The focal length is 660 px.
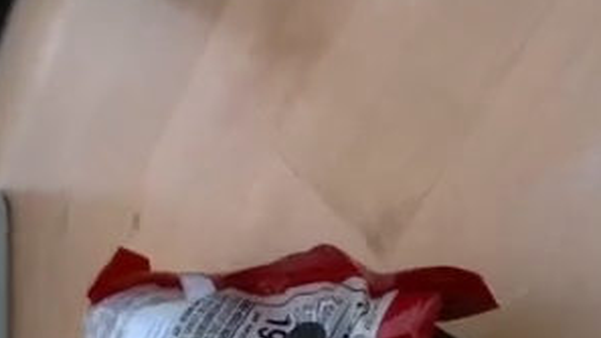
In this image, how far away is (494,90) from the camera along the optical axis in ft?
0.384

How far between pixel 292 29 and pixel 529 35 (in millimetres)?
62

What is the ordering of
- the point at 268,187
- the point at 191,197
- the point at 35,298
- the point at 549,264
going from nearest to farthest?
the point at 549,264 < the point at 268,187 < the point at 191,197 < the point at 35,298

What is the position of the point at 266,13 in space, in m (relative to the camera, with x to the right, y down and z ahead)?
(-0.009, -0.038, 0.168)

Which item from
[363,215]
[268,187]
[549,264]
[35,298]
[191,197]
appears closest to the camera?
[549,264]

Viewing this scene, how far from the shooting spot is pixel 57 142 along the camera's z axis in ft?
0.801

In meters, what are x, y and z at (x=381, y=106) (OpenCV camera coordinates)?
(0.016, -0.012, 0.135)

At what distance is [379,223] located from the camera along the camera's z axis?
13.0 cm

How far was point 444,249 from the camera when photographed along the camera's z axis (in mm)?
118

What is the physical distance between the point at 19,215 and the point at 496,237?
20.9cm

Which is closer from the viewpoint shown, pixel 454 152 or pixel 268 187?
pixel 454 152

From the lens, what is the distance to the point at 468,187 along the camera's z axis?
0.117m

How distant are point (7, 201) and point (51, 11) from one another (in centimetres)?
7.9

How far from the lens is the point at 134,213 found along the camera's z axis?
197 mm

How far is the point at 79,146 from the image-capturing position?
231 mm

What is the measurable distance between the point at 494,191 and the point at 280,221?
0.054 m

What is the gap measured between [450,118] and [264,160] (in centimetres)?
5.1

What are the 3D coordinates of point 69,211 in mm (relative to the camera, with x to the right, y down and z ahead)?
(-80, 15, 228)

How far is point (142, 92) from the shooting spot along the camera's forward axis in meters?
0.206

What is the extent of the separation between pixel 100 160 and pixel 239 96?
0.072 m

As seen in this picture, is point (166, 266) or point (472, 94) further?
point (166, 266)

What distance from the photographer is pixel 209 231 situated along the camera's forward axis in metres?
0.169

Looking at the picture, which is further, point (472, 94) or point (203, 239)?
point (203, 239)
